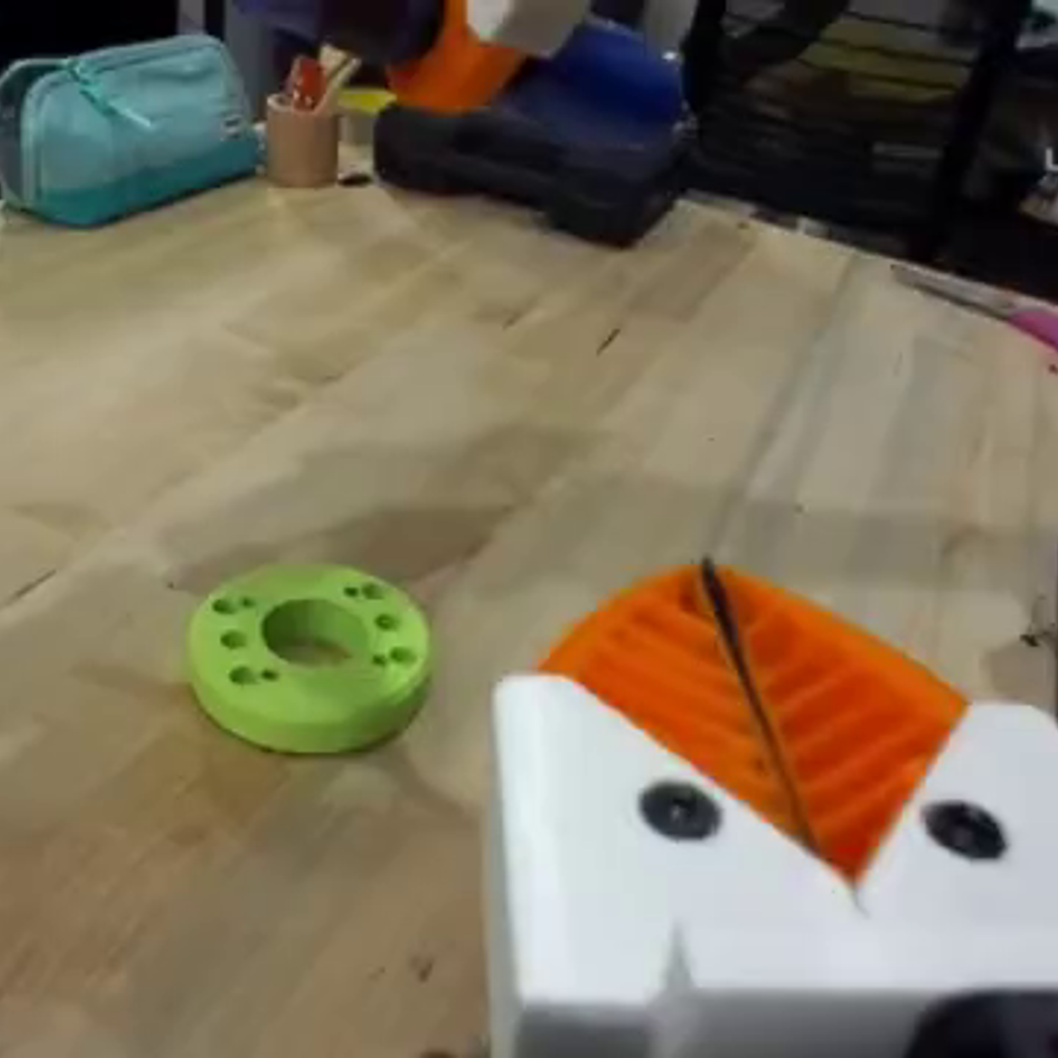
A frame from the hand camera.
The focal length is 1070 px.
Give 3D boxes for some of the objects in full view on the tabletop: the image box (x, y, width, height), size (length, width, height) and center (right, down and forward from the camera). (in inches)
1. green round disc: [188, 564, 244, 188], [3.3, 3.0, 0.9], [-3.1, 2.0, 15.2] in

